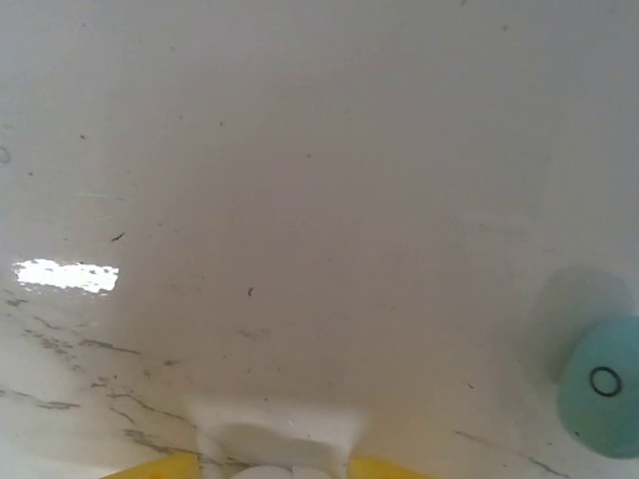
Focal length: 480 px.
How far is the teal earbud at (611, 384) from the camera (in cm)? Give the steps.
Actual size: about 1.9 cm
Endpoints: (611, 320), (611, 457)
Apparent size = 457 - 320 = 137 px
Distance from the camera = focal length * actual size / apparent size = 480 * 1.9 / 137 = 6.7 cm
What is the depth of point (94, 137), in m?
0.063
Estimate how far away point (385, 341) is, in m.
0.076
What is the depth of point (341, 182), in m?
0.064
